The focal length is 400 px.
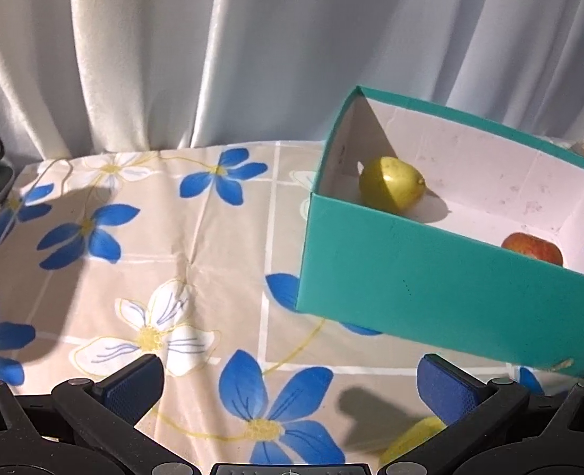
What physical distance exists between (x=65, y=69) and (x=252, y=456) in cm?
42.6

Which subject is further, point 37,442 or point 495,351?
point 495,351

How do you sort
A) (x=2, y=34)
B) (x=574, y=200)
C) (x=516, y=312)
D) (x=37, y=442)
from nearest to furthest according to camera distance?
(x=37, y=442) → (x=516, y=312) → (x=2, y=34) → (x=574, y=200)

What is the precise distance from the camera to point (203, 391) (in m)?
0.245

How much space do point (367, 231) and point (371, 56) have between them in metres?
0.317

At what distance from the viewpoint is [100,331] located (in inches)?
10.63

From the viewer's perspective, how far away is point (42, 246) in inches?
12.84

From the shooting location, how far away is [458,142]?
0.383m

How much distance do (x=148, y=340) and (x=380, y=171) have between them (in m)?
0.250

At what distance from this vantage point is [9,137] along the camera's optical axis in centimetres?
39.8

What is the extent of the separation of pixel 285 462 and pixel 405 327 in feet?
0.433

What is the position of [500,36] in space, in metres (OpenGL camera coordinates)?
(0.284, 0.278, -0.437)

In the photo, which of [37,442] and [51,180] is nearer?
[37,442]

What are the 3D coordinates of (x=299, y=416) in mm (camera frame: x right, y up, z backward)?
(5, -116, -239)

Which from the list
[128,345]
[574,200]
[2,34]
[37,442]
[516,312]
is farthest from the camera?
[574,200]

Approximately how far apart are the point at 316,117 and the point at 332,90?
4.1 centimetres

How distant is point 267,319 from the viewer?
29.3 centimetres

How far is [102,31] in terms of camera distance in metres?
0.324

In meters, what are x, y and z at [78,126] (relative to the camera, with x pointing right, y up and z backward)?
(-0.257, 0.138, -0.418)

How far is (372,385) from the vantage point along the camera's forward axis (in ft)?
0.852

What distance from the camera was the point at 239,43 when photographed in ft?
1.244

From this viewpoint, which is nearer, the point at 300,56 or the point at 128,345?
the point at 128,345

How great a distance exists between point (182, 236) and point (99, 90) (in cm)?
19.6
